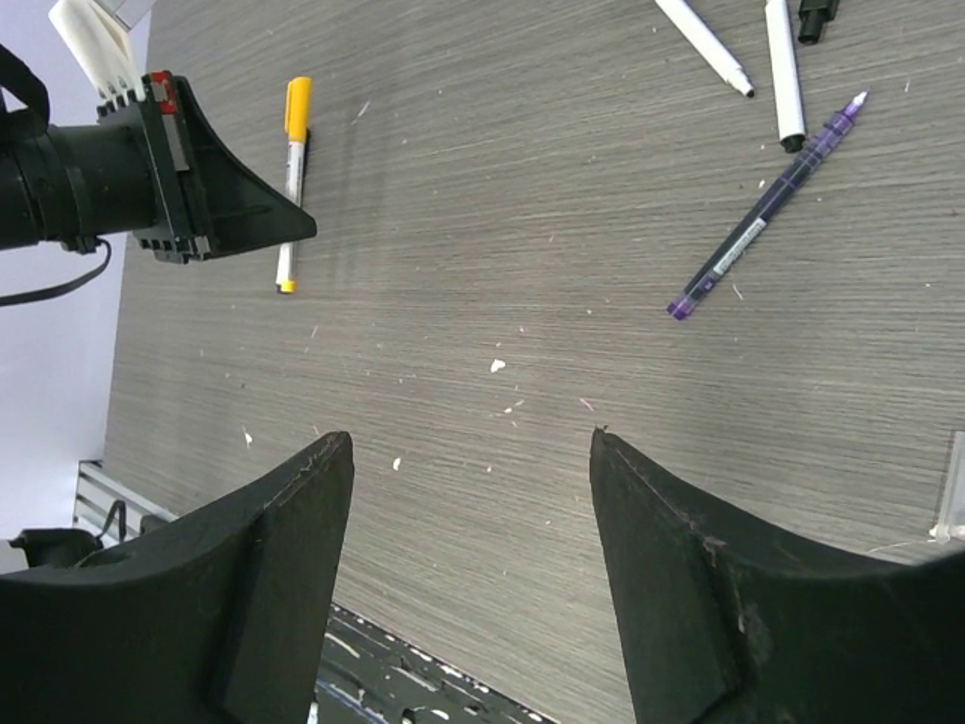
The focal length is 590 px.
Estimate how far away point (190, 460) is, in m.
0.590
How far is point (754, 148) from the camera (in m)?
0.276
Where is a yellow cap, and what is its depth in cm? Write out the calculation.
Pixel: (299, 89)
Endpoints: (295, 140), (300, 77)
Size in pixels = sqrt((300 - 295)**2 + (140 - 77)**2) = 63 px
Actual size ~ 4.9 cm
Depth = focal length * actual size / size in pixels = 590 * 4.9 / 63 = 45.9 cm
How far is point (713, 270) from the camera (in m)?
0.276
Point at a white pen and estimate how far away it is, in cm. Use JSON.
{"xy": [712, 49], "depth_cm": 28.5}
